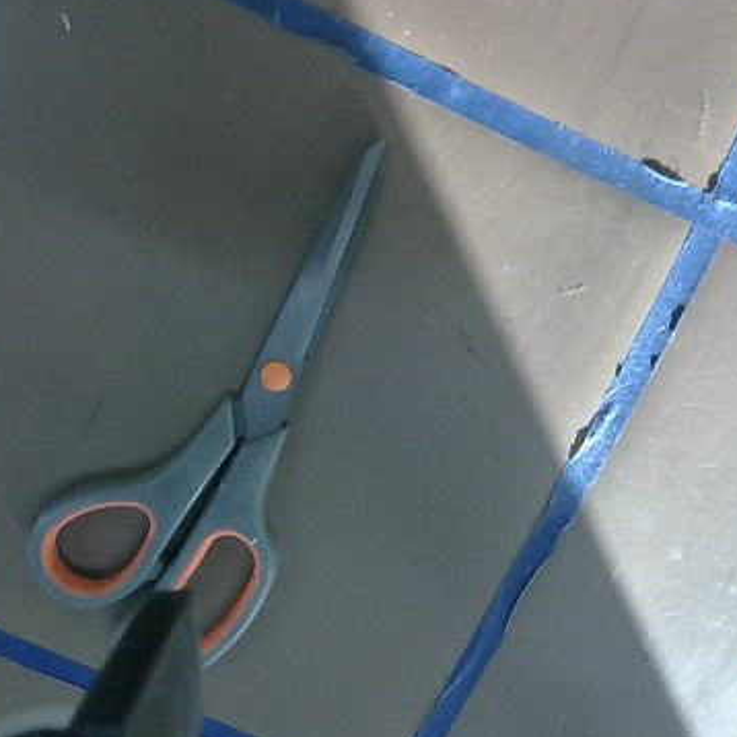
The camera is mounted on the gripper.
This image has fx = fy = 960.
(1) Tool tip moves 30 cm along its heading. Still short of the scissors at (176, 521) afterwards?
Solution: no
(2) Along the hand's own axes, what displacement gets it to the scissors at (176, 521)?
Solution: left: 9.6 cm, down: 4.7 cm and forward: 15.5 cm
